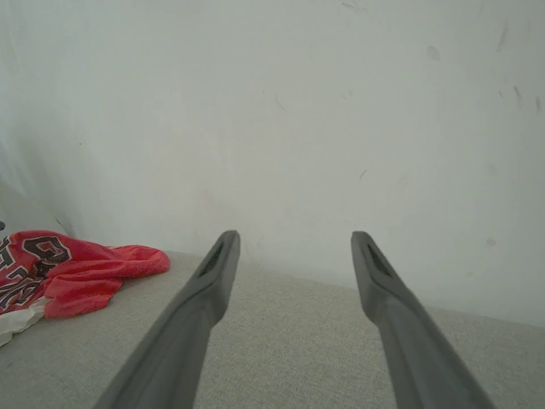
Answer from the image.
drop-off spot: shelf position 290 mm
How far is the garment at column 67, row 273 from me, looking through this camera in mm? 382 mm
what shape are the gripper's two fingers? they're long and narrow, tapering toward blunt tips.
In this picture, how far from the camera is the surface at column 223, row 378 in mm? 225 mm
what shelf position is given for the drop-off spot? the drop-off spot is at shelf position 290 mm.
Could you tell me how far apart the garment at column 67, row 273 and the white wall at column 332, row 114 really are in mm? 404 mm
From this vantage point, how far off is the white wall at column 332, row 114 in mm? 359 mm
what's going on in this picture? two grey gripper fingers reach out over a speckled grey surface, with a crumpled red piece of fabric off to the left and a scuffed pale wall behind.
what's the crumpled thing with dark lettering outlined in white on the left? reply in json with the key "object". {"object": "red fabric item, possibly a jersey"}
